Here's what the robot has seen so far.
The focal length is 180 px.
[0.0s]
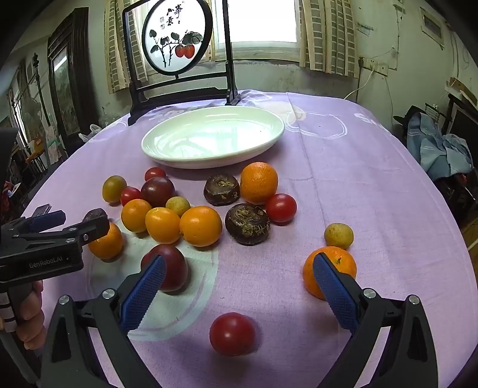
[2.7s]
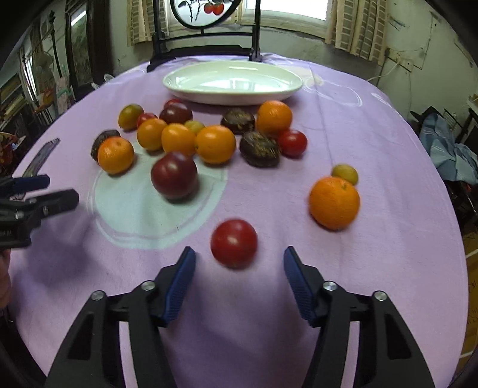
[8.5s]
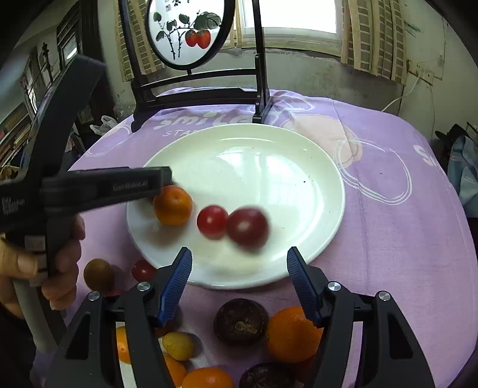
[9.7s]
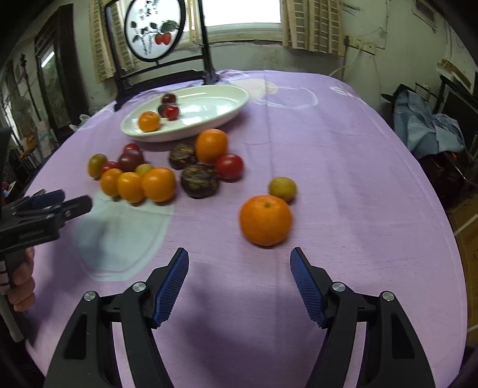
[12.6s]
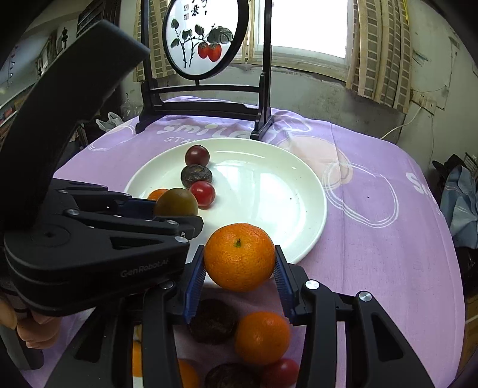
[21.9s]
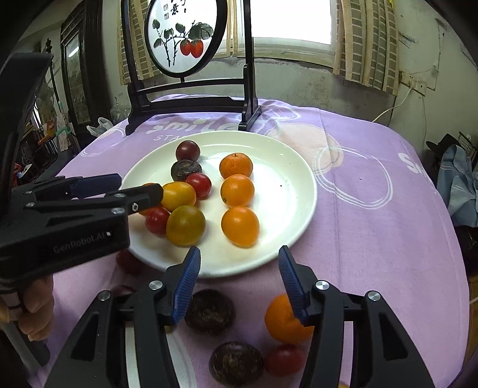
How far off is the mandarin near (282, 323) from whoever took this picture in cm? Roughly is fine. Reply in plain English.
The camera sees the mandarin near (282, 323) at a depth of 11 centimeters.
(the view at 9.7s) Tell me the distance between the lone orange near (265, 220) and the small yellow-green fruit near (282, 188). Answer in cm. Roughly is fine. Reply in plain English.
From the lone orange near (265, 220) to the small yellow-green fruit near (282, 188) it is 5 centimeters.
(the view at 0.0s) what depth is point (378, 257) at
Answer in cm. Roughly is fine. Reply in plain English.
The z-distance from the camera to point (378, 257) is 14 centimeters.
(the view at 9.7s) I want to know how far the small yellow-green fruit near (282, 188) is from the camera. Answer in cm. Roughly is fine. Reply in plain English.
The distance from the camera to the small yellow-green fruit near (282, 188) is 17 centimeters.
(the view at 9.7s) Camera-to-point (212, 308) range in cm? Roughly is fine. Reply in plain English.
The photo places point (212, 308) at a depth of 12 centimeters.
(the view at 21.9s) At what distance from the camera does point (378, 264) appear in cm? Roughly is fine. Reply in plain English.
Point (378, 264) is at a depth of 15 centimeters.
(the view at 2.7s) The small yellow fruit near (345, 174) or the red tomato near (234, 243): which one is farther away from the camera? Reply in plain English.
Of the small yellow fruit near (345, 174) and the red tomato near (234, 243), the more distant from the viewpoint is the small yellow fruit.
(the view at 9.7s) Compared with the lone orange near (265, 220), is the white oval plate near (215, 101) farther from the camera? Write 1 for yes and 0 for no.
1
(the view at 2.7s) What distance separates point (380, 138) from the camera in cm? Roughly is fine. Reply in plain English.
Point (380, 138) lies at roughly 22 centimeters from the camera.
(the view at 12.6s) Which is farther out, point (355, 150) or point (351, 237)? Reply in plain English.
Of point (355, 150) and point (351, 237), the camera is farther from point (355, 150).
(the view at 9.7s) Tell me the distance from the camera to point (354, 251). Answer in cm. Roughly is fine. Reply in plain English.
As far as I can tell, point (354, 251) is 14 centimeters from the camera.
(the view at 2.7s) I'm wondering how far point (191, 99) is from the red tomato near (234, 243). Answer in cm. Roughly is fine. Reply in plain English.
Measured point to point, the red tomato near (234, 243) and point (191, 99) are 22 centimeters apart.
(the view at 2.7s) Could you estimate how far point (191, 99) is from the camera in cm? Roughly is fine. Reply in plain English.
The range from the camera to point (191, 99) is 23 centimeters.
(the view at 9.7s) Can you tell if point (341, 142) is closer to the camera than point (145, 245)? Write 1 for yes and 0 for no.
0
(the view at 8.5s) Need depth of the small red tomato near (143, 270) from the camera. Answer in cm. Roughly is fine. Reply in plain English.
The z-distance from the camera to the small red tomato near (143, 270) is 15 centimeters.
